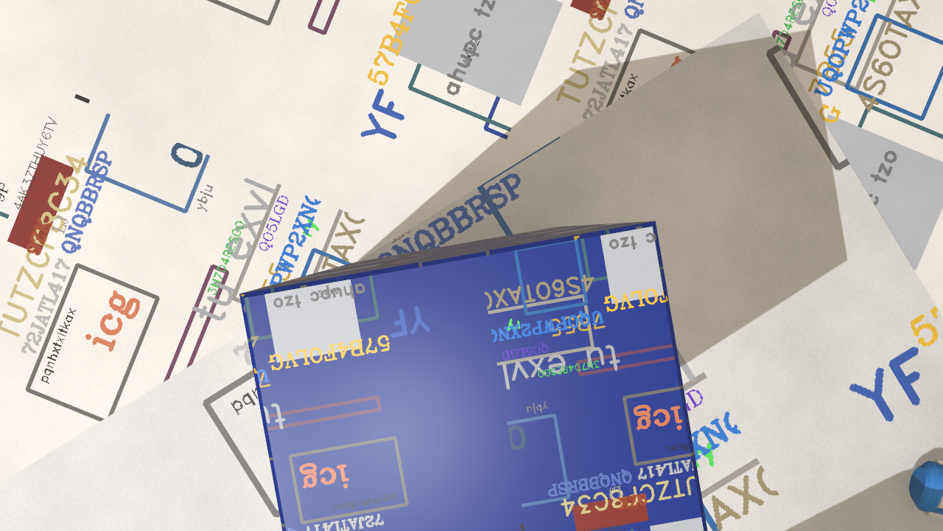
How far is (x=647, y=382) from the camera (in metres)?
0.174

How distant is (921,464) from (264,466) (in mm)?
230

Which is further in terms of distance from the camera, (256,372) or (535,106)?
(535,106)

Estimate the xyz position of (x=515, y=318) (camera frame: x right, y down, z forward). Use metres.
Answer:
(0.007, 0.009, 0.174)

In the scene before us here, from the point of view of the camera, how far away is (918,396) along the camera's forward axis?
36.4 centimetres

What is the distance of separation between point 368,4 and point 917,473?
0.251 meters

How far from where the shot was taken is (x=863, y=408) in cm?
36.4

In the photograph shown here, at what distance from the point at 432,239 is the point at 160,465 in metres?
0.125

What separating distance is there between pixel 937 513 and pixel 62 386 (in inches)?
12.08

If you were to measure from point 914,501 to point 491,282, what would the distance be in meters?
0.248

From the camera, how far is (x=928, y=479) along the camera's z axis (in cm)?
34.9

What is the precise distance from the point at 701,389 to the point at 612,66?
0.387 ft

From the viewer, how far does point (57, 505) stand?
363 millimetres

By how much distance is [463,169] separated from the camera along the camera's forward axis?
360 mm

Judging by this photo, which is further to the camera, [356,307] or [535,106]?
[535,106]

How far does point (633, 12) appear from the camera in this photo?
1.178ft

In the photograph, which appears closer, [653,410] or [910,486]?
[653,410]

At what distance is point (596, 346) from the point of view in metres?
0.174

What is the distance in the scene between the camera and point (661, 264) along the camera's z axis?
6.85 inches

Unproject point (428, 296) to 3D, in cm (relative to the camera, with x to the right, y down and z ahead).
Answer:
(-0.7, 0.5, 17.4)

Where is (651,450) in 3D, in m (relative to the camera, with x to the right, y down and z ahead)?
(0.031, 0.031, 0.175)
